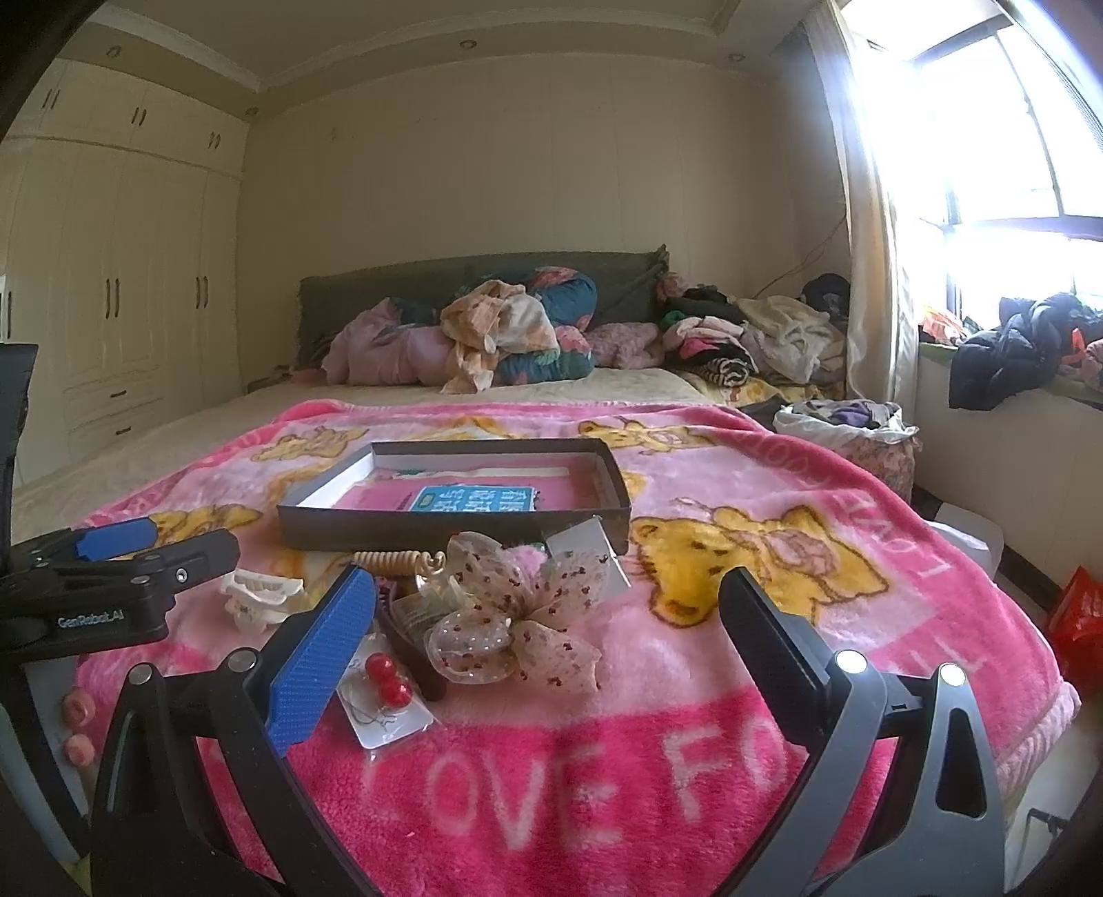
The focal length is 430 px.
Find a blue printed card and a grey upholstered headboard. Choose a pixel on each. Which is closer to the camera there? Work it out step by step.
Blue printed card: at (446, 499), depth ≈ 42.6 cm
Grey upholstered headboard: at (626, 278), depth ≈ 209.0 cm
Depths: 42.6 < 209.0
Closer to the camera: blue printed card
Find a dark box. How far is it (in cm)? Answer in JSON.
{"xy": [311, 524], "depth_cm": 31.5}
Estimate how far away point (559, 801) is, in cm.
13.6
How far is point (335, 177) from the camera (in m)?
2.10
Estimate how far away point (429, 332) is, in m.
1.44
